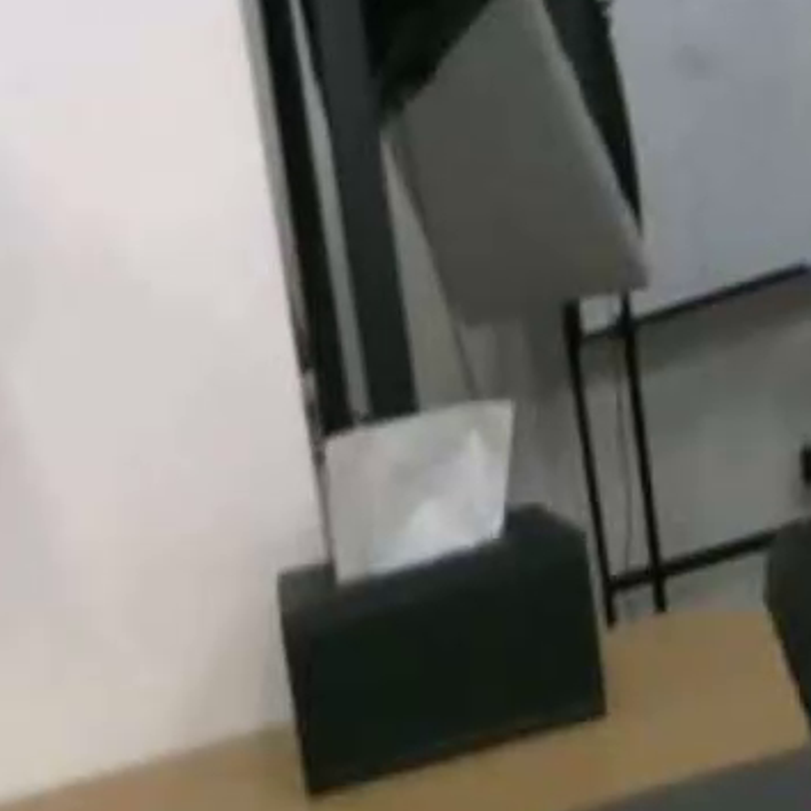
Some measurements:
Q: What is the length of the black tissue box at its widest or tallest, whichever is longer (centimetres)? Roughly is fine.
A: 19
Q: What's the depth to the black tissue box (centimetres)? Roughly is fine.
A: 71
